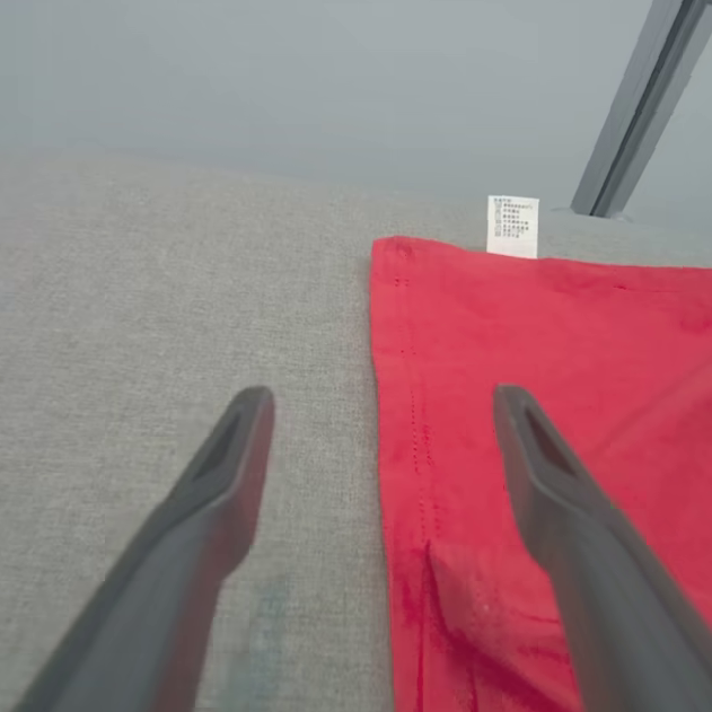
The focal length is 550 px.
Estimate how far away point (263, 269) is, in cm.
25.5
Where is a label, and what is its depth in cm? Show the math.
Location: (511, 209)
Edge pixels: (511, 255), (514, 197)
Size in the image = sqrt((514 - 511)**2 + (255 - 197)**2) = 58 px
Actual size ~ 3.0 cm
Depth = focal length * actual size / size in the image = 550 * 3.0 / 58 = 28.4 cm
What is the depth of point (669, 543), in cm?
16.8
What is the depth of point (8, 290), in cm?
22.1
